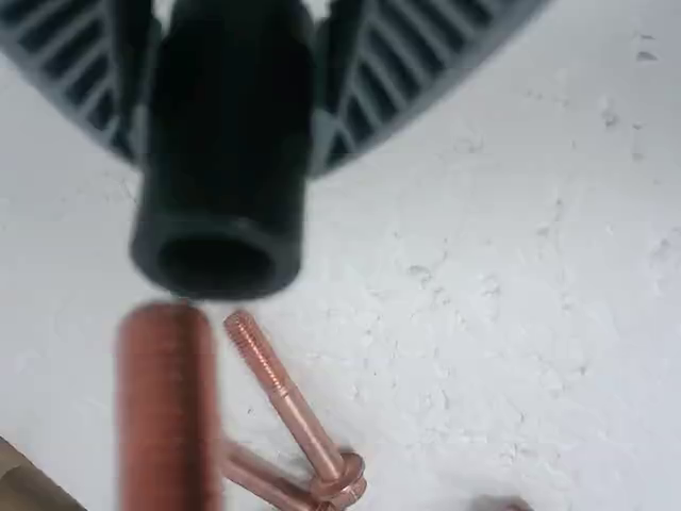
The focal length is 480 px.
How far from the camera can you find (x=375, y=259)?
0.792ft

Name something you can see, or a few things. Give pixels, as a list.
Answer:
- sleeve (218,213)
